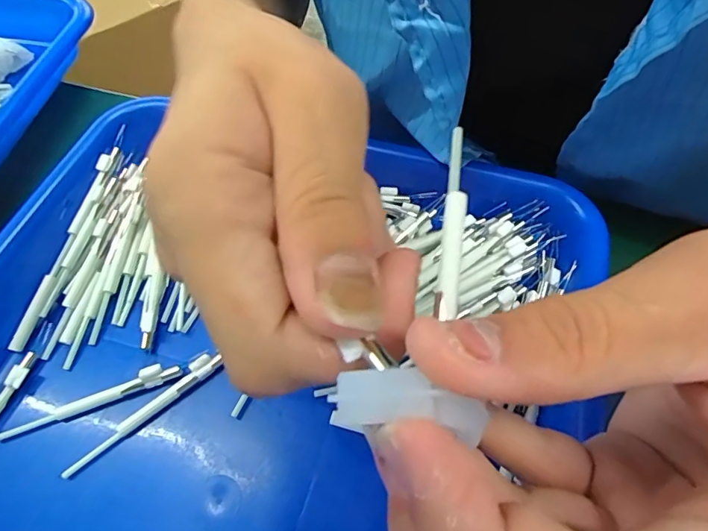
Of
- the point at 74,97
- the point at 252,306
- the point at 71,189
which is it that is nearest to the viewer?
the point at 252,306

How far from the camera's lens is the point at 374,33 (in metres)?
0.194

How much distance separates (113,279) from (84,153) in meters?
0.066

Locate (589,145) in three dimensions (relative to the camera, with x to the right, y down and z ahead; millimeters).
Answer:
(103, -53, 206)

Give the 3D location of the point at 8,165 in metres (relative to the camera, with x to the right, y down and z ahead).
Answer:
(-0.186, -0.054, 0.265)

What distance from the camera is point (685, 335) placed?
0.275 feet

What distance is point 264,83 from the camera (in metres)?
0.117

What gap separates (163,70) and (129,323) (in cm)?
101.3

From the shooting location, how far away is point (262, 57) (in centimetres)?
12.2

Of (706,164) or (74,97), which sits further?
(74,97)

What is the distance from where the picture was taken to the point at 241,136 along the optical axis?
10.9 centimetres

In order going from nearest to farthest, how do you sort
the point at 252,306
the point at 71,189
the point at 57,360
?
the point at 252,306, the point at 57,360, the point at 71,189

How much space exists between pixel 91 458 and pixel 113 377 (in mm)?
31

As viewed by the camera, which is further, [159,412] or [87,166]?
[87,166]

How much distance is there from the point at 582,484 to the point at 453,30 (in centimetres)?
14.9

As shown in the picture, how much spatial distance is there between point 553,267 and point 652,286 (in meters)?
0.128

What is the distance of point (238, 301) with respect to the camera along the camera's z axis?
0.316 ft

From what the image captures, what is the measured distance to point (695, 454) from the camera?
4.46 inches

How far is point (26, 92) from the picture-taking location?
257 mm

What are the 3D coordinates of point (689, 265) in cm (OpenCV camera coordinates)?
(6.3, 0.0, 8.8)

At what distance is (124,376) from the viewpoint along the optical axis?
200 mm

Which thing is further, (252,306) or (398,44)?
(398,44)

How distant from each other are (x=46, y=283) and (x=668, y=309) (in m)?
0.229
